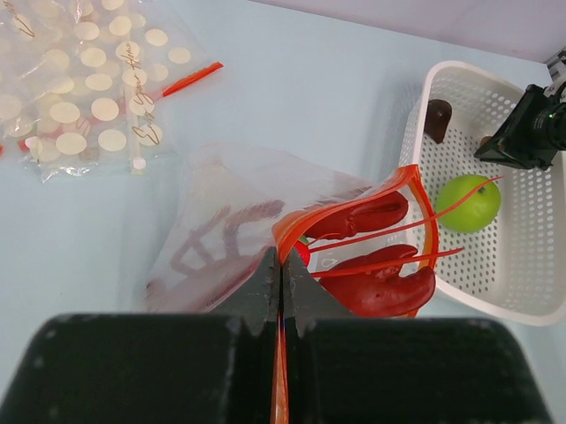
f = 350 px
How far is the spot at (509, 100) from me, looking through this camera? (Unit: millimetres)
536 millimetres
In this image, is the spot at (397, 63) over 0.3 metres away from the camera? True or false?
true
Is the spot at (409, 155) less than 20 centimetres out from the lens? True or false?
false
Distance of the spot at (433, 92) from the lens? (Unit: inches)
21.0 inches
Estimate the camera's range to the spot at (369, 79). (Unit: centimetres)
56.5 centimetres
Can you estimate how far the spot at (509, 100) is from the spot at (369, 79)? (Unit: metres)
0.220 metres
